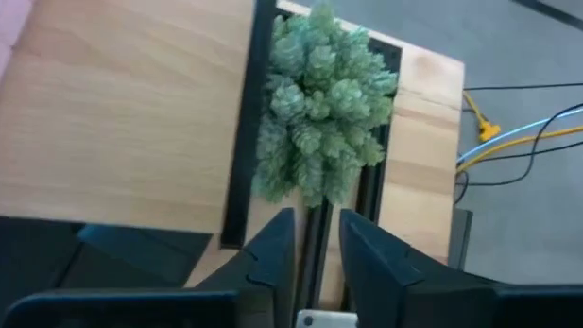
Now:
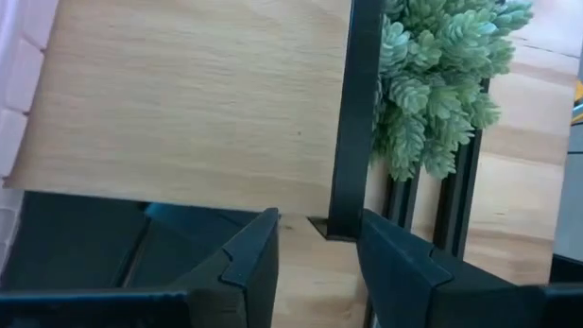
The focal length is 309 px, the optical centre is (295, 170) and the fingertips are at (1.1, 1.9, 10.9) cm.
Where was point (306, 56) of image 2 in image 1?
[217, 108]
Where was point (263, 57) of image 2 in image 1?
[181, 107]
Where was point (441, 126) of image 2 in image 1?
[335, 162]
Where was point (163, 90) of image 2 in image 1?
[96, 131]
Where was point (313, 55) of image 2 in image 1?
[223, 107]
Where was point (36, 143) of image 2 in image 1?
out of view
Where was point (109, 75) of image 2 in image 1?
[49, 116]
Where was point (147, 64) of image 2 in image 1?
[83, 109]
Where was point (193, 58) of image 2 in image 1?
[121, 105]
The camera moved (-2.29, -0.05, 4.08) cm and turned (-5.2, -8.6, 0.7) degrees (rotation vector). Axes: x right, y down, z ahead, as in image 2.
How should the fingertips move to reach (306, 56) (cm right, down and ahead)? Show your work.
Match in image 1: (217, 108)
Lens distortion: small
Without the rotation = (217, 108) rotated by (5.2, 8.6, -0.7) degrees = (263, 81)
Shift in x = 263 - 306 = -43 px
Pixels from centre = 263 - 295 = -32 px
Depth = (focal length * move right - pixels from centre * move ahead) / shift = (309 * (-2.29) - (-32) * 4.08) / (-43) = (-707.61 - (-130.56)) / (-43) = -577.05 / (-43) = 13.4 cm
Right of the camera = (x - centre x) * depth / focal length = (306 - 295) * 13.4 / 309 = 0.5 cm
Down from the camera = (y - centre y) * depth / focal length = (56 - 170) * 13.4 / 309 = -4.9 cm
From the fingertips = (right, down, depth) - fingertips = (0.5, -4.9, 13.4) - (1.1, 1.9, 10.9) = (-0.6, -6.8, 2.5) cm
Between the fingers? no
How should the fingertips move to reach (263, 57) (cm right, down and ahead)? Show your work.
Match in image 1: (181, 107)
Lens distortion: small
Without the rotation = (181, 107) rotated by (5.2, 8.6, -0.7) degrees = (229, 82)
Shift in x = 229 - 263 = -34 px
Pixels from centre = 229 - 295 = -66 px
Depth = (focal length * move right - pixels from centre * move ahead) / shift = (309 * (-2.29) - (-66) * 4.08) / (-34) = (-707.61 - (-269.28)) / (-34) = -438.33 / (-34) = 12.9 cm
Right of the camera = (x - centre x) * depth / focal length = (263 - 295) * 12.9 / 309 = -1.3 cm
Down from the camera = (y - centre y) * depth / focal length = (57 - 170) * 12.9 / 309 = -4.7 cm
From the fingertips = (right, down, depth) - fingertips = (-1.3, -4.7, 12.9) - (1.1, 1.9, 10.9) = (-2.4, -6.6, 2.0) cm
Between the fingers? no
